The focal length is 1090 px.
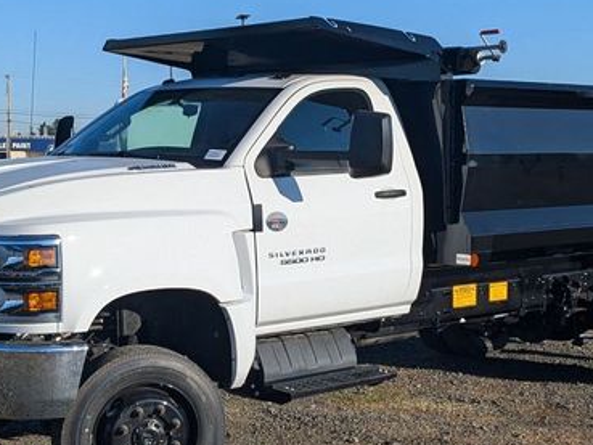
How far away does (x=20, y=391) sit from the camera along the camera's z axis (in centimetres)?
498

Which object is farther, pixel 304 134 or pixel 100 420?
pixel 304 134

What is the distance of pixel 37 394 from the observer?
499 centimetres

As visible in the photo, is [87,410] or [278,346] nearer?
[87,410]

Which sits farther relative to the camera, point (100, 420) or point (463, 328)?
point (463, 328)

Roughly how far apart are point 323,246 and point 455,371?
340cm

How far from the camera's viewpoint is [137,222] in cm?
531

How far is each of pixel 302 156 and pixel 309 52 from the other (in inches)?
41.2

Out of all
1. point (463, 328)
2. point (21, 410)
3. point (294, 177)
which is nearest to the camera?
point (21, 410)

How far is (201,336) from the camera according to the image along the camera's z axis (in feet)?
19.3

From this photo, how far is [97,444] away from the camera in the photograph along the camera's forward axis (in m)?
5.28

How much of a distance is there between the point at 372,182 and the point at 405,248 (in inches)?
19.4

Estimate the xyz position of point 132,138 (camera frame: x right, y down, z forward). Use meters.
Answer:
(-0.98, -0.50, 6.56)

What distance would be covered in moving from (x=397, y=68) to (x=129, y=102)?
1725 millimetres

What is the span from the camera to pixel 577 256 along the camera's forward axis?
8.39 meters

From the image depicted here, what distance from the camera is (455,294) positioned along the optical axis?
23.7ft

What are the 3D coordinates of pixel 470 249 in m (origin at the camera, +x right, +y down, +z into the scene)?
(1.09, 0.17, 6.83)

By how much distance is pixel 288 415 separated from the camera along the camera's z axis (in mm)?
7503

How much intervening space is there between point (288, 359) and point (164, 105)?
175 cm

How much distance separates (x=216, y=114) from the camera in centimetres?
641

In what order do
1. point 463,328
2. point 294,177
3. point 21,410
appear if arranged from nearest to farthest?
1. point 21,410
2. point 294,177
3. point 463,328

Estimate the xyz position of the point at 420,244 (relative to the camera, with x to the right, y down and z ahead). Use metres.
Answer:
(0.77, 0.14, 6.74)

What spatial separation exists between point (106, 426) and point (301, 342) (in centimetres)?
143
